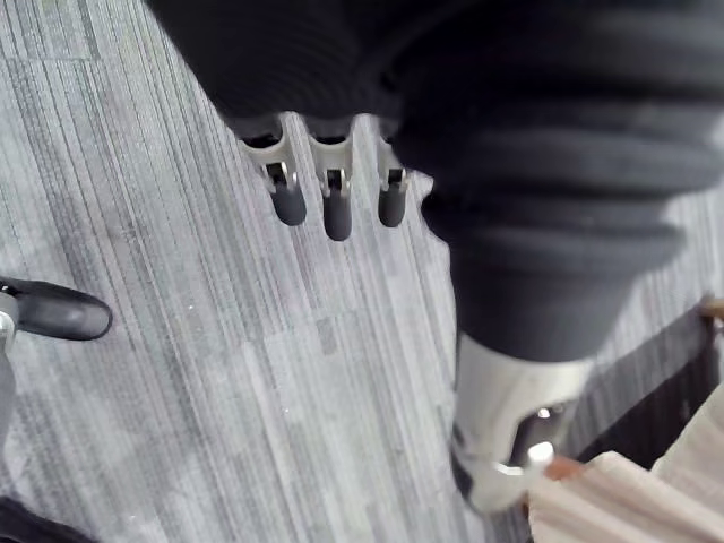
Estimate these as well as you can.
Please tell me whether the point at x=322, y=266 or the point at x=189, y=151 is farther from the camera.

the point at x=322, y=266

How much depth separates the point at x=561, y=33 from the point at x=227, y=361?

around 52.4 cm

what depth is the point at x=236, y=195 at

around 56.8 cm

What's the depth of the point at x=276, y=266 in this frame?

around 60.0 cm

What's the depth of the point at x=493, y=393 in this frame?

around 6.7 cm

